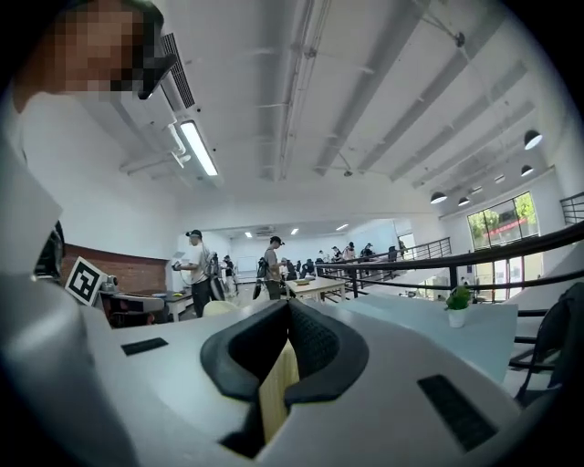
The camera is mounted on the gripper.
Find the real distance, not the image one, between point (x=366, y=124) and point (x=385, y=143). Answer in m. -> 0.91 m
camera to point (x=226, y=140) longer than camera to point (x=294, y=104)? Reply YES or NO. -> YES
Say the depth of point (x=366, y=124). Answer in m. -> 2.32 m
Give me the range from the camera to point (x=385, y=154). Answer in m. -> 3.16 m
